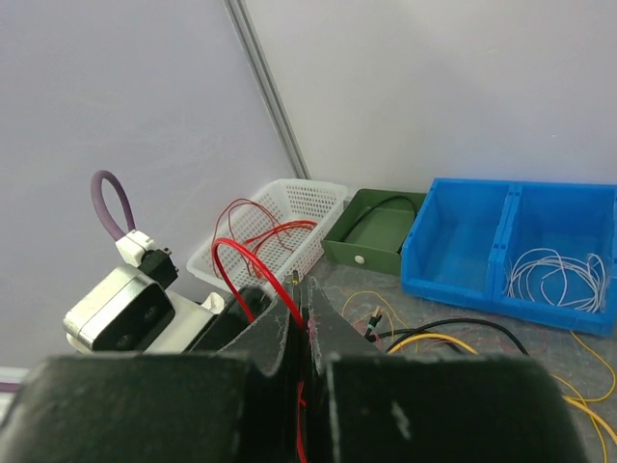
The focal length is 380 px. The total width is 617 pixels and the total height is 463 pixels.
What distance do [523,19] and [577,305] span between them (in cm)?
44.0

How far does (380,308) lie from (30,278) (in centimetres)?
62.2

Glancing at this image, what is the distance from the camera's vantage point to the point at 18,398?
3.3cm

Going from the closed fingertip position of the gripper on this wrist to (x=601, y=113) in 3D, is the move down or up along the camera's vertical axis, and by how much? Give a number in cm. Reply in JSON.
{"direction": "up", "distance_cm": 19.9}

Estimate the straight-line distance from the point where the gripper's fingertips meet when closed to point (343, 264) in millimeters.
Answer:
688

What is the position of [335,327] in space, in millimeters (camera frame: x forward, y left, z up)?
(93, -7, -24)

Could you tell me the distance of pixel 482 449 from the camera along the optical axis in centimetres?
2.9

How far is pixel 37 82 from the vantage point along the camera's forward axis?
59.6 centimetres

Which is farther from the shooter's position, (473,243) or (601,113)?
(473,243)

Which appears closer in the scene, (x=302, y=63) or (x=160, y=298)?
(x=160, y=298)

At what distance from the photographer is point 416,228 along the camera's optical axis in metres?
0.69

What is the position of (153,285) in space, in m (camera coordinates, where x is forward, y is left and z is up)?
(0.197, 0.080, -0.028)

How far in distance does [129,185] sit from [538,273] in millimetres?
775

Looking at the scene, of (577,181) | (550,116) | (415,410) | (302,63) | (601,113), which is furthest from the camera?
(302,63)

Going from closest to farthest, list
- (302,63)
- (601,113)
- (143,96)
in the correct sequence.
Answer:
(601,113)
(143,96)
(302,63)

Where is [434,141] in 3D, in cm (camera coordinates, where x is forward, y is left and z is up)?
(76.4, -26.0, 18.5)

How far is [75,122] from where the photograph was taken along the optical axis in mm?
646

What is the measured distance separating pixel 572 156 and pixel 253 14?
691 millimetres

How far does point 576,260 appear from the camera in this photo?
2.121 feet

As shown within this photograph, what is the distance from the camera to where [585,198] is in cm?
63.2

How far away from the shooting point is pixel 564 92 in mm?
569

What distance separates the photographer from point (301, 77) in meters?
0.86

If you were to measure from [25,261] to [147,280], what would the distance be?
58.5 centimetres

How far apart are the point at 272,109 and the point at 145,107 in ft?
1.07

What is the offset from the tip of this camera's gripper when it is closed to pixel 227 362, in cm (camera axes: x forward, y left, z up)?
(-11.4, 0.5, 0.9)

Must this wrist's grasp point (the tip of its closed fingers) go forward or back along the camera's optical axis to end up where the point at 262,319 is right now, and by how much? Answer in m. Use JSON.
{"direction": "back", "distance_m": 0.051}

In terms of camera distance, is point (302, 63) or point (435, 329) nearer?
point (435, 329)
